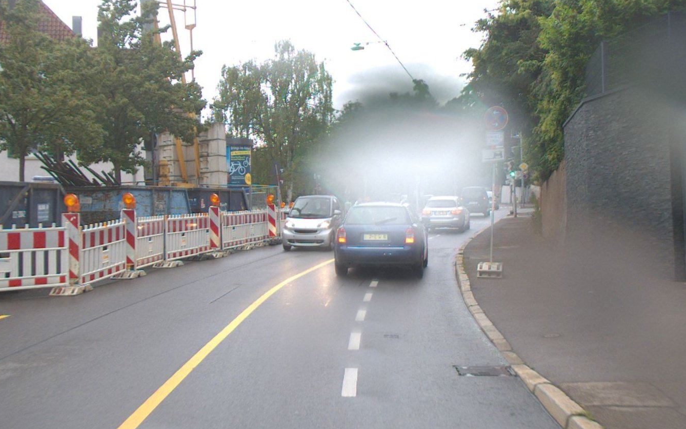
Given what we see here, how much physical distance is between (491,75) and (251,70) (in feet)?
118

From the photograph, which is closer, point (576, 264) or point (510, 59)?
point (576, 264)

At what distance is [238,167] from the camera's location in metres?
37.2

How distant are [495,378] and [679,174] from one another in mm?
7506

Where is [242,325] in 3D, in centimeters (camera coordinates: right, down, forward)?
(-122, 128, 1009)

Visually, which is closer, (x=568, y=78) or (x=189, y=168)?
(x=568, y=78)

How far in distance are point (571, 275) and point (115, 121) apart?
54.2ft

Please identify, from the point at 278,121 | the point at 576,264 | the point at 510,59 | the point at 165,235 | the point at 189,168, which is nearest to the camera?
the point at 576,264

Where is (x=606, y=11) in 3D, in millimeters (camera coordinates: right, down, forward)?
(5599, -4115, 17656)

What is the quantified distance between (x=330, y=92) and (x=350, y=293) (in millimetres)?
44478

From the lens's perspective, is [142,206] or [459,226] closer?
[142,206]

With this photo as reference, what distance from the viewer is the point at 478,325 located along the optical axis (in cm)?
1027

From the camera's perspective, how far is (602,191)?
15.2m

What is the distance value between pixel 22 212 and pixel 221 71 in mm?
46194

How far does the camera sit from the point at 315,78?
55.7 m

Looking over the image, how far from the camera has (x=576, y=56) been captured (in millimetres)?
17730

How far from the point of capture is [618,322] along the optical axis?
30.6 feet

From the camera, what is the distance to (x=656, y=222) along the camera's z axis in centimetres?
1313

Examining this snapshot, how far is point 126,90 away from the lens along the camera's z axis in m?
26.0

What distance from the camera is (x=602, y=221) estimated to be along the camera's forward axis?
1522 centimetres

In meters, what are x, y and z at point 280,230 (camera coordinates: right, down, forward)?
(-2.19, 0.54, 28.71)

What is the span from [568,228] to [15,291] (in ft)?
38.5

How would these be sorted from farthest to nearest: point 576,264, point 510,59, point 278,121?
1. point 278,121
2. point 510,59
3. point 576,264
